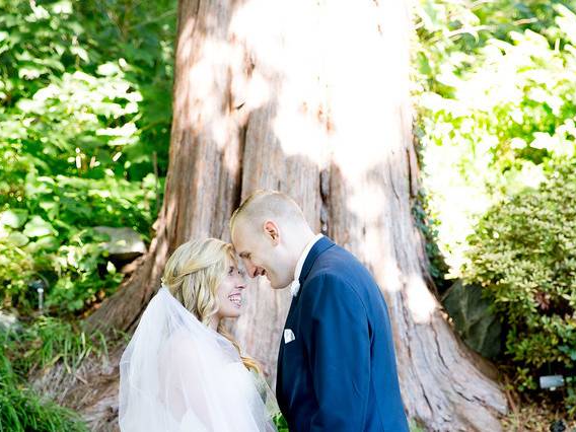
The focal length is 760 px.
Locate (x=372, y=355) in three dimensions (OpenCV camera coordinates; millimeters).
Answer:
(340, 560, 3071)

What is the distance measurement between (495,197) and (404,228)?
1.42m

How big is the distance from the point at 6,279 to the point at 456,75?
203 inches

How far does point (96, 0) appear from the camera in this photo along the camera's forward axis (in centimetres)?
1018

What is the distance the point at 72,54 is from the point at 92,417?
5.62 m

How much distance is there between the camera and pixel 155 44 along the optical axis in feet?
31.8

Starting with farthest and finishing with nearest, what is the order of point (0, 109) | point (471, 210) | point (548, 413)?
point (0, 109) → point (471, 210) → point (548, 413)

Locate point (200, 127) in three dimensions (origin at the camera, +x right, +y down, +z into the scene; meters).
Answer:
(-0.68, -0.69, 5.91)

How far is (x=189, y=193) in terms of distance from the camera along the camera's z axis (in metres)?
5.92

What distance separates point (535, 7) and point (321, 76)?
6731 millimetres

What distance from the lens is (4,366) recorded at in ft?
19.5

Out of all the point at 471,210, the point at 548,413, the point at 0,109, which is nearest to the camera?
the point at 548,413

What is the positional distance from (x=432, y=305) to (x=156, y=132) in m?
4.11

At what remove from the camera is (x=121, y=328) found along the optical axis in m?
6.36

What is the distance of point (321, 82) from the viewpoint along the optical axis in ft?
19.0

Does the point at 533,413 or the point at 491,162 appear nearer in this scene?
the point at 533,413

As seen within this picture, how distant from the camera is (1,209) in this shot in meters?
7.91

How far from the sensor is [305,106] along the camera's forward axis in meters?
5.66

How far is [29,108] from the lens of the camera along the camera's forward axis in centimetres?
840

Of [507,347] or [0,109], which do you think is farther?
[0,109]

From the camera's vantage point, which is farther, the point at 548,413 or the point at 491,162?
the point at 491,162

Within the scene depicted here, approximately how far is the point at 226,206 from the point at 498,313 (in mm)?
2351

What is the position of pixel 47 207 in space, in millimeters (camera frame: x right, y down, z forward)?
(-2387, -85, 7571)
